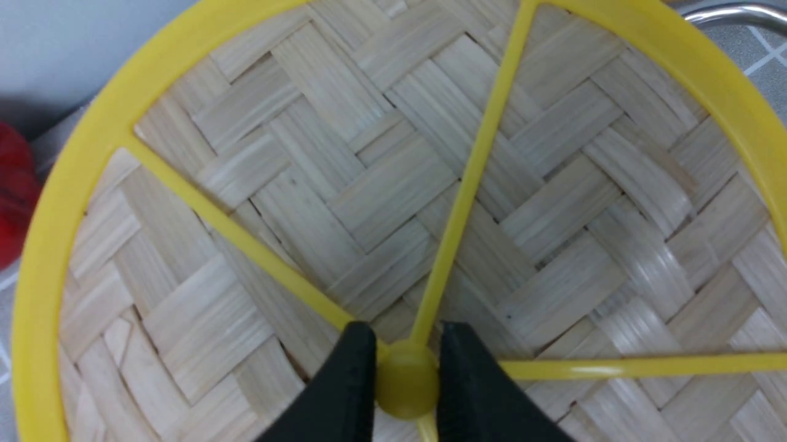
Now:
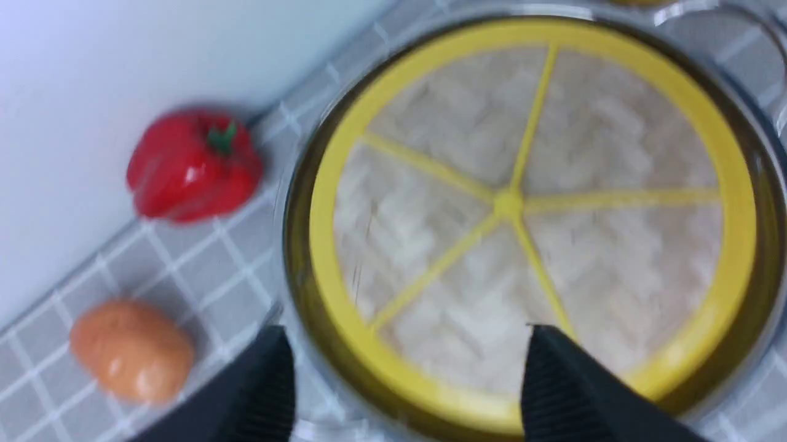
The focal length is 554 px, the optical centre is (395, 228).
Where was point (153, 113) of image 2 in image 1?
out of view
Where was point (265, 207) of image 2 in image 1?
hidden
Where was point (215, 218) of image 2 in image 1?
out of view
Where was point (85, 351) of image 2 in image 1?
out of view
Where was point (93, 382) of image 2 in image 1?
out of view
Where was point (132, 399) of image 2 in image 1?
out of view
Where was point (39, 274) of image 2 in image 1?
out of view
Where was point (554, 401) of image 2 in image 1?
on the gripper
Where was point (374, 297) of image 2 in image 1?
out of view
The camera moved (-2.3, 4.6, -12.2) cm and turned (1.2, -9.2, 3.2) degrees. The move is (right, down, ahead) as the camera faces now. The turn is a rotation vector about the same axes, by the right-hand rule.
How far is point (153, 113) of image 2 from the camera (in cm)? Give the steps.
Match in image 1: out of view, so can't triangulate
Depth by eye ≈ 33.8 cm
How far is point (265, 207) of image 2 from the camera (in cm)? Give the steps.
Match in image 1: hidden, so can't triangulate
Depth by eye ≈ 40.1 cm
